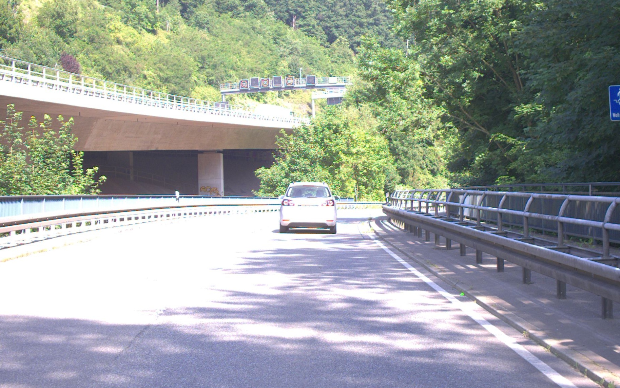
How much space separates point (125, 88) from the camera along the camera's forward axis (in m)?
72.3

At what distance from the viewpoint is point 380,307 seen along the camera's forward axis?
1382 centimetres

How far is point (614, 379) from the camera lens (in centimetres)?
842

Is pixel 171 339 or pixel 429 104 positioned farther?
pixel 429 104

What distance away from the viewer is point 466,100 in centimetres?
4530

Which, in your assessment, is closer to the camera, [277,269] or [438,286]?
[438,286]

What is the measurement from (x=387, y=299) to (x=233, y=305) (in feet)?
6.76

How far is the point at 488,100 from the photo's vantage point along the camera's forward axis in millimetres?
46774

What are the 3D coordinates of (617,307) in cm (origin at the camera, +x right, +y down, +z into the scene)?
(301, 111, 1141)

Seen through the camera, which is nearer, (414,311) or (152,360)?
(152,360)

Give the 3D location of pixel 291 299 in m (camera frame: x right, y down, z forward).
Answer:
(-0.24, 1.33, 14.66)

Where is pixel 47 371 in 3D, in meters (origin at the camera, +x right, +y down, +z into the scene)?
(-2.07, 1.39, 9.18)

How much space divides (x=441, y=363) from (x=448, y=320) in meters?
2.97

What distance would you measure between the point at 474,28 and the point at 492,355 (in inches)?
1376

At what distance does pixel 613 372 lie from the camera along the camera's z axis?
882 cm

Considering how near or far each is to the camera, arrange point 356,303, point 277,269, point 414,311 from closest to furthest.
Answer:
point 414,311 → point 356,303 → point 277,269

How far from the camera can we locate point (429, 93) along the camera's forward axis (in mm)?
43742

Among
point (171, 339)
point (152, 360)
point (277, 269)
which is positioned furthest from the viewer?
point (277, 269)

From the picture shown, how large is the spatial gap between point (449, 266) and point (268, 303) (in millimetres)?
5667

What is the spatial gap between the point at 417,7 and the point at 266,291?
111 feet

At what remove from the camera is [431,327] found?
11.8 metres

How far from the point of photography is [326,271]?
19118 mm

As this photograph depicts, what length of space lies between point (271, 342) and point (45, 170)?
2834 centimetres
